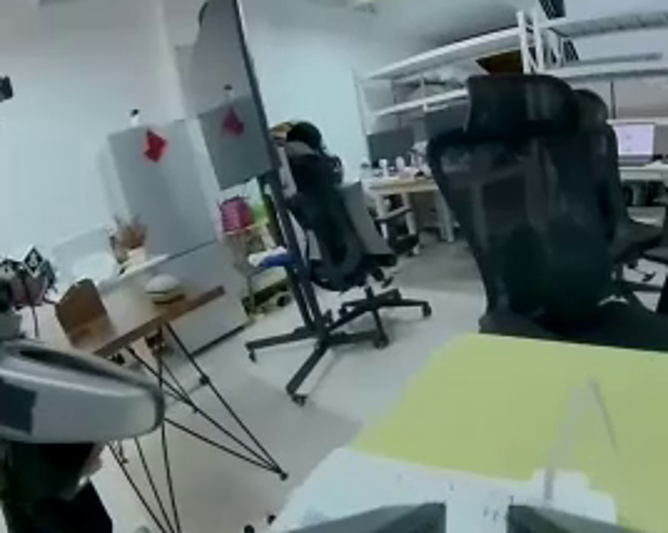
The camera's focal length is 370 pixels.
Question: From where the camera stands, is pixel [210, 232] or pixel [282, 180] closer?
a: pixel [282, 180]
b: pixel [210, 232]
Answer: a

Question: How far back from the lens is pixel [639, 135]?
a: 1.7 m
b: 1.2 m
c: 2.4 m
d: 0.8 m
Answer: a

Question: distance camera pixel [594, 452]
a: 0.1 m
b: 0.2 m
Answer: b

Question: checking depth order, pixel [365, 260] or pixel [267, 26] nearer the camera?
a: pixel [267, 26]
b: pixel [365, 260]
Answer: b

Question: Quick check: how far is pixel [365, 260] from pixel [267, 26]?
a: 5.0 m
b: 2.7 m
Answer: b

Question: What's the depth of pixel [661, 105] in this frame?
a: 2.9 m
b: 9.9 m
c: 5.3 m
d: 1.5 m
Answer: a

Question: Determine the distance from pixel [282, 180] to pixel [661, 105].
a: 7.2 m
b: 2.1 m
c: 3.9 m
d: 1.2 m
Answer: c

